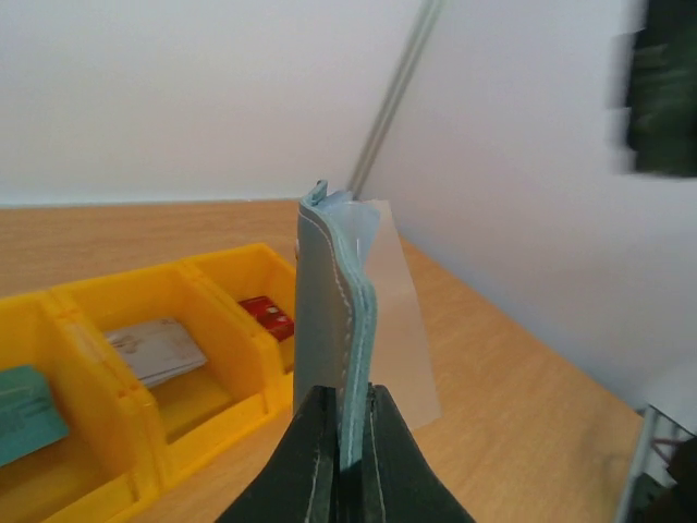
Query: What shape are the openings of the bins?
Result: Roughly rectangular
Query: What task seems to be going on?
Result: Sorting small items into bins
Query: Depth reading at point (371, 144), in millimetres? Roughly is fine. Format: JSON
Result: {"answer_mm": 986}
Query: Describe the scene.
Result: A dark two-fingered gripper holds a thin, light blue item with stitched edges above a wooden surface. To the left is a row of yellow-orange bins containing a teal item, some whitish cards and a small red item. Pale walls or panels stand behind and to the right.
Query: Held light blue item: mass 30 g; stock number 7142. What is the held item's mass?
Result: The held light blue item has a mass of 30 g.
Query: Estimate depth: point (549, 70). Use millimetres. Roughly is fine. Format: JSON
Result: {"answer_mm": 746}
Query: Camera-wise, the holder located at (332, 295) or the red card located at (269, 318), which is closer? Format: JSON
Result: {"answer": "holder"}
